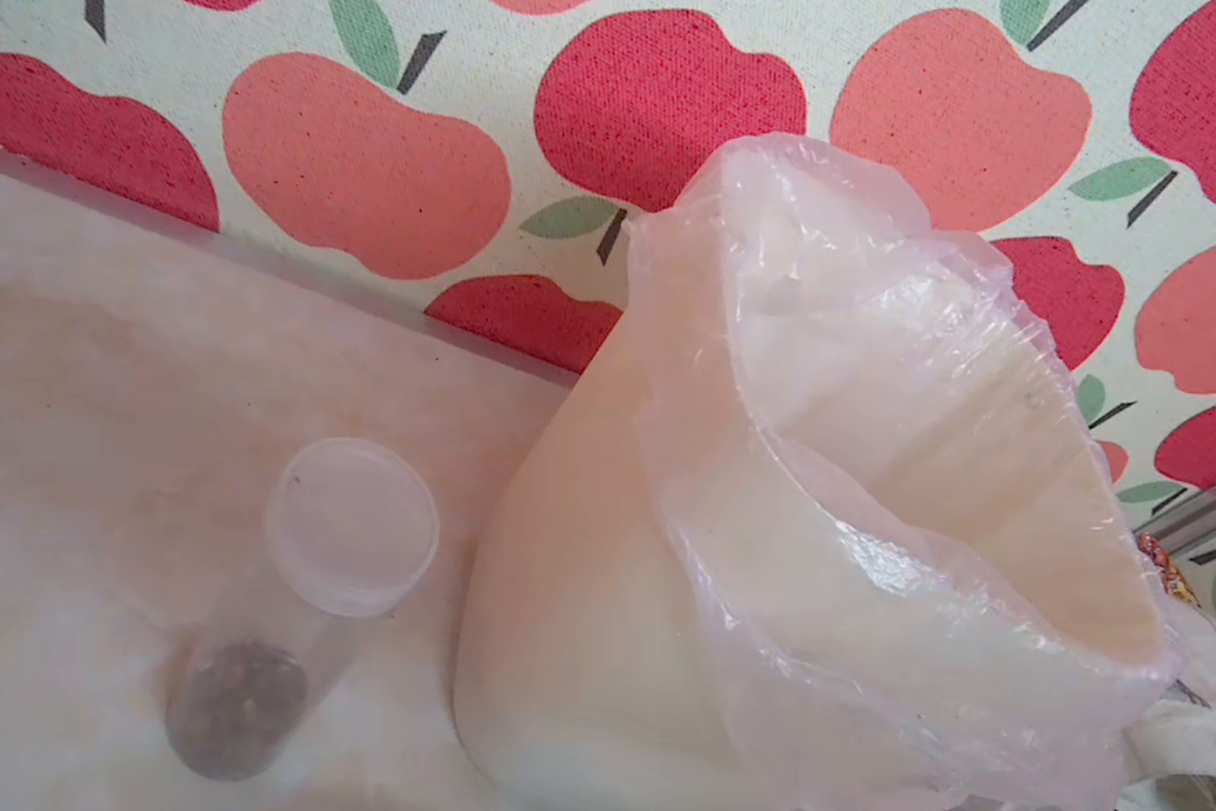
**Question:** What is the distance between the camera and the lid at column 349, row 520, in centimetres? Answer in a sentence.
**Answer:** The lid at column 349, row 520 is at a depth of 26.9 cm.

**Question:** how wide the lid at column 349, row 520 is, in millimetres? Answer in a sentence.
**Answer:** The real width of the lid at column 349, row 520 is roughly 54 mm.

